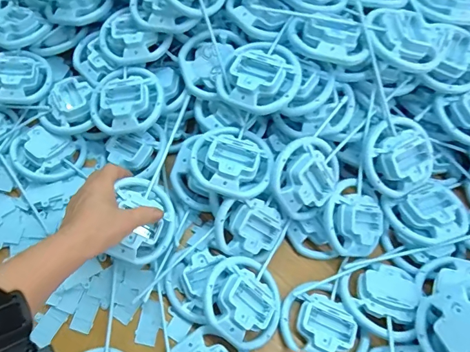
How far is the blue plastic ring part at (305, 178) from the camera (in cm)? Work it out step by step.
Endpoints: (304, 137), (304, 220)
Actual span ≈ 10.4 cm
Span in pixels = 220 - 137 = 83 px
Focal length ≈ 390 px
Distance from the camera = focal length × actual span / span in pixels = 390 × 10.4 / 83 = 48.9 cm
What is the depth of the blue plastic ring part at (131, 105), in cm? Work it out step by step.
Endpoints: (90, 101), (164, 101)
Actual span ≈ 10.2 cm
Span in pixels = 164 - 90 = 74 px
Distance from the camera = focal length × actual span / span in pixels = 390 × 10.2 / 74 = 53.8 cm
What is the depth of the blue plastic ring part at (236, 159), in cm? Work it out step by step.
Endpoints: (189, 162), (273, 162)
Actual span ≈ 10.6 cm
Span in pixels = 273 - 189 = 84 px
Distance from the camera = focal length × actual span / span in pixels = 390 × 10.6 / 84 = 49.2 cm
